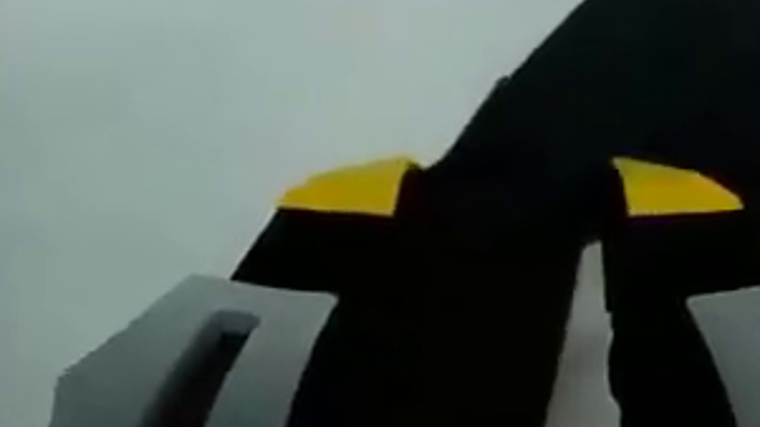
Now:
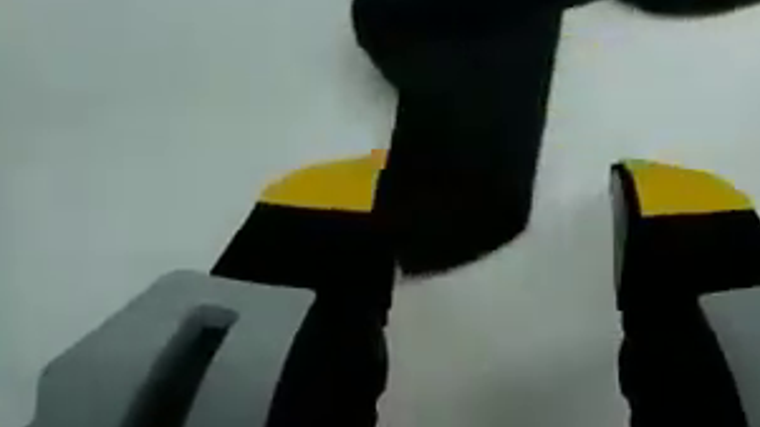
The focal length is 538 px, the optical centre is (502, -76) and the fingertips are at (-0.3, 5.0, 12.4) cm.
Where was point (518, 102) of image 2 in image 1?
[536, 330]
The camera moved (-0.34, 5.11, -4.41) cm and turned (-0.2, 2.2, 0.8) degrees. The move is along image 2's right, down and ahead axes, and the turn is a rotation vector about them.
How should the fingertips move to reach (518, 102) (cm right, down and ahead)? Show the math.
Same point in image 1: (536, 330)
Lens distortion: too large to triangulate
Depth ~ 14.1 cm
Right of the camera ~ 0.5 cm
Down from the camera ~ 4.8 cm
Offset = (right, down, depth) - fingertips = (0.5, 4.8, 14.1) - (-0.3, 5.0, 12.4) = (0.8, -0.2, 1.7) cm
Is that point where the fingertips would close? no
